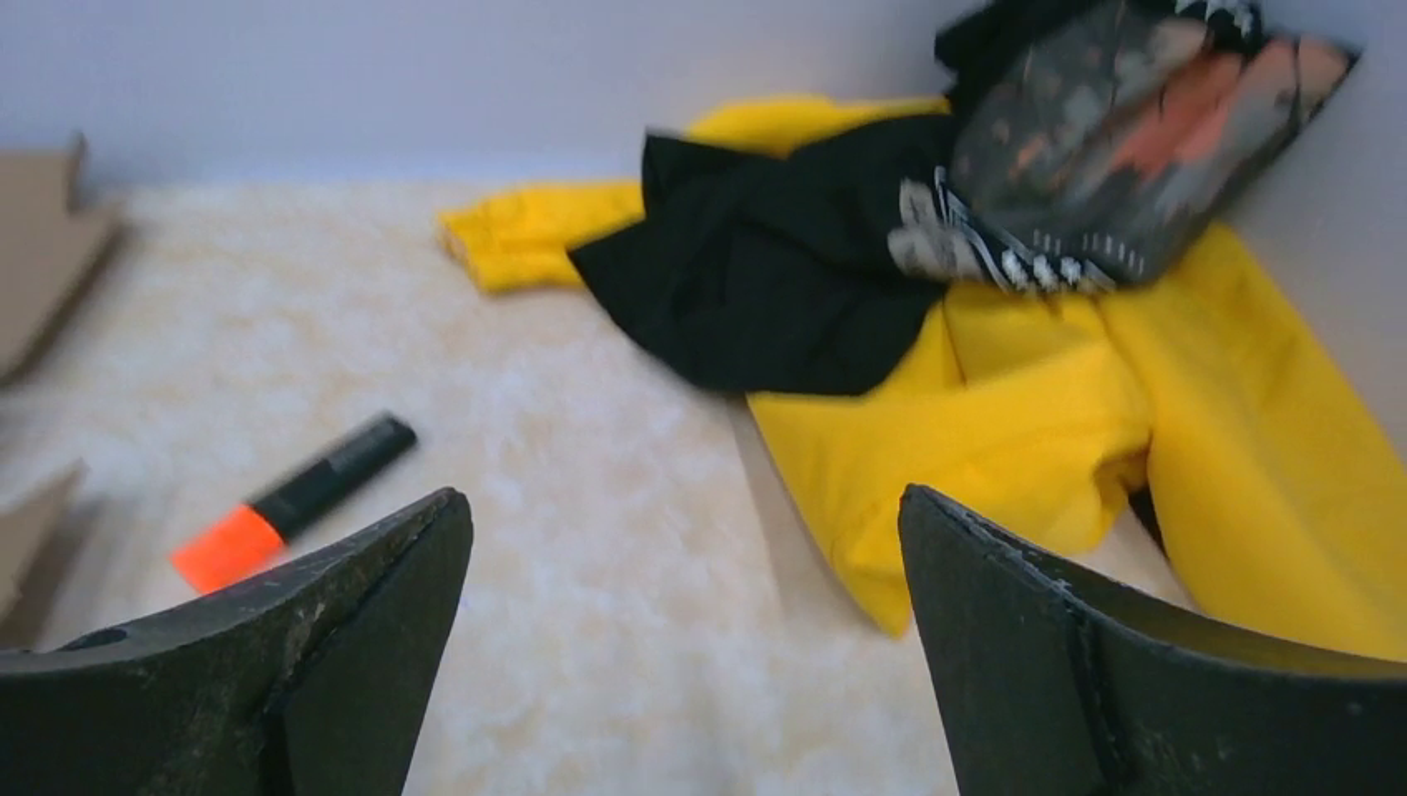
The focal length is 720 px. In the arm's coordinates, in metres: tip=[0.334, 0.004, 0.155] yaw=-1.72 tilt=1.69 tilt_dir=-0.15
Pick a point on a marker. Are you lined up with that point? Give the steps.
Marker: at (231, 551)
Where the gripper would land if lowered vertically: (670, 771)
Offset right in the picture ≈ -0.176 m
Offset up in the picture ≈ 0.072 m
Picture right, in the arm's axes = (cos(yaw), sin(yaw)) = (cos(-1.72), sin(-1.72)) = (-0.149, -0.989)
Picture up, in the arm's axes = (-sin(yaw), cos(yaw)) = (0.989, -0.149)
Move = offset right * picture right + offset up * picture up = -0.176 * (-0.149, -0.989) + 0.072 * (0.989, -0.149) = (0.097, 0.163) m
New position = tip + move = (0.334, 0.004) + (0.097, 0.163) = (0.431, 0.167) m
Distance to move = sqrt(0.097^2 + 0.163^2) = 0.190 m
Lined up (within 0.02 m)? 0.190 >= 0.02, so no
